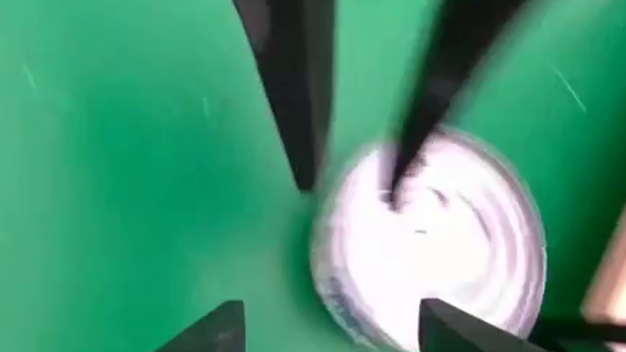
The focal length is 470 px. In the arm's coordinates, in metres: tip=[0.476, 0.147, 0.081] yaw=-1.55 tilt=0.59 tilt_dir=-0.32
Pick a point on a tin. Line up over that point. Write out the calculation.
Tin: pixel (432, 256)
Going straight down, the gripper lands at: (274, 325)
Offset right in the picture ~ 0.051 m
Offset up in the picture ~ 0.024 m
Picture right, in the arm's axes = (cos(yaw), sin(yaw)) = (cos(-1.55), sin(-1.55)) = (0.021, -1.000)
Picture up, in the arm's axes = (-sin(yaw), cos(yaw)) = (1.000, 0.021)
Move = offset right * picture right + offset up * picture up = 0.051 * (0.021, -1.000) + 0.024 * (1.000, 0.021) = (0.025, -0.050) m
Goal = tip + move = (0.476, 0.147) + (0.025, -0.050) = (0.501, 0.097) m
Distance to move = sqrt(0.025**2 + (-0.050)**2) = 0.056 m
Lined up before the move (within 0.02 m)? 0.056 >= 0.02, so no
